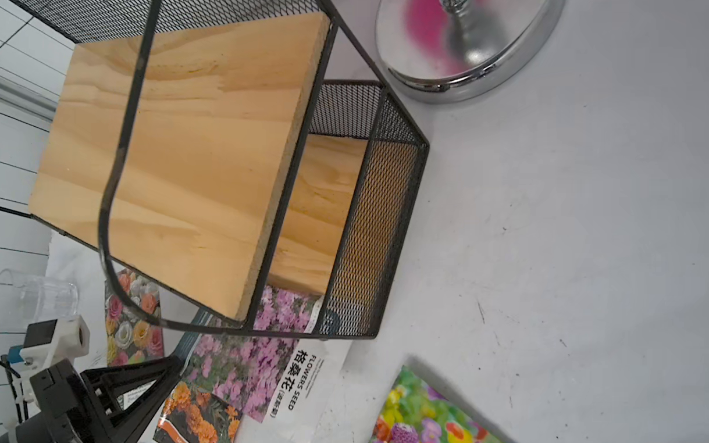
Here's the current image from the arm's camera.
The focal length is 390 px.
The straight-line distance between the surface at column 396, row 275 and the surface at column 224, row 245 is 16.9 centimeters.
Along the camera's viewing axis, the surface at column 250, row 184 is 19.6 centimeters out.
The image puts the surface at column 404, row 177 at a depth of 31.7 centimeters.
